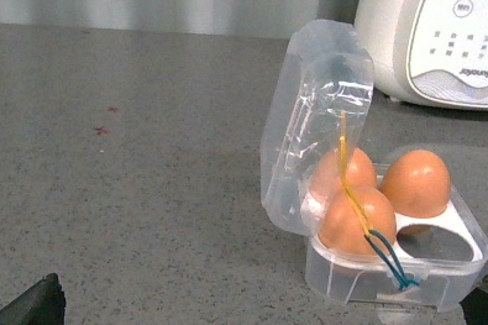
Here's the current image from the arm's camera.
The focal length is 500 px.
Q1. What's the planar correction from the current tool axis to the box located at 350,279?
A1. Right: 2.4 in, down: 4.1 in.

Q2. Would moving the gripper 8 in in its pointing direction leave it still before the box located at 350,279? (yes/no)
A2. No.

